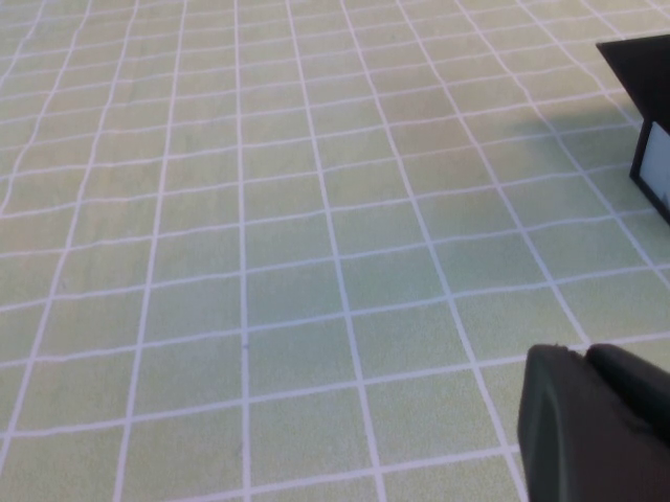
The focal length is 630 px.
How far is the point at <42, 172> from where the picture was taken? 40.7 cm.
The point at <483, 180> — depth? 35.9 cm.
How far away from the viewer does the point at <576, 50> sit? 46.4 cm.
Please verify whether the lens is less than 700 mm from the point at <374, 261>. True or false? True.
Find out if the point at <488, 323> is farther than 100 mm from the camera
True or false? True.
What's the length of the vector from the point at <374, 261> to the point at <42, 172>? 23.2 cm.
